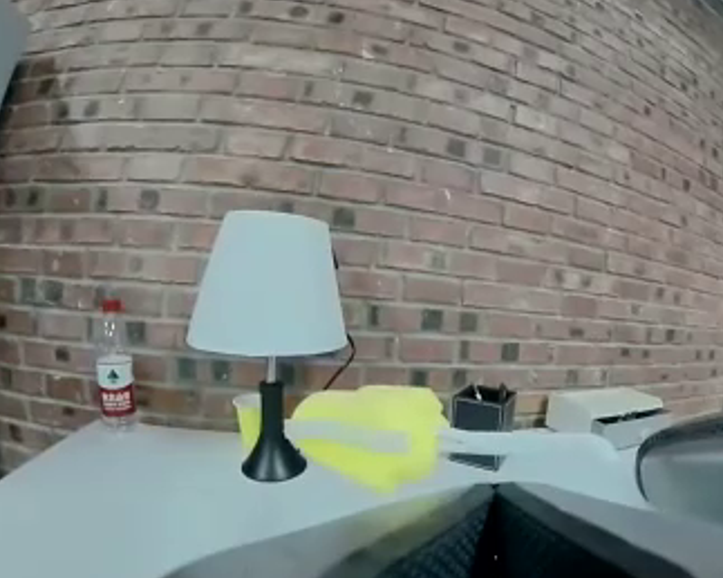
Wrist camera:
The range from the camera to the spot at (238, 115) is 62.9 centimetres.
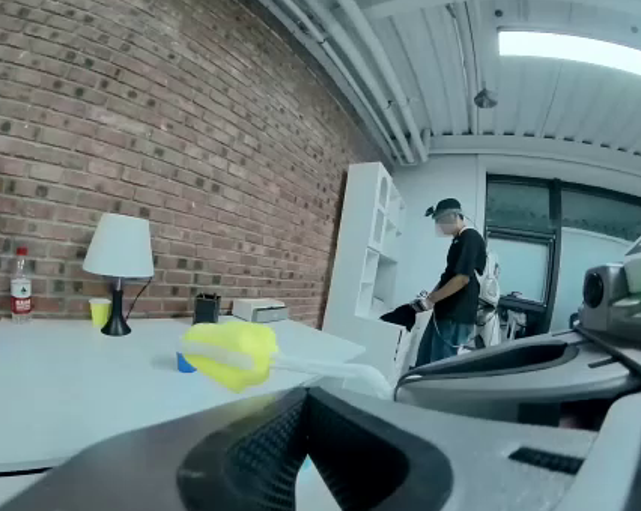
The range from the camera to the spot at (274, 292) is 133.3 centimetres.
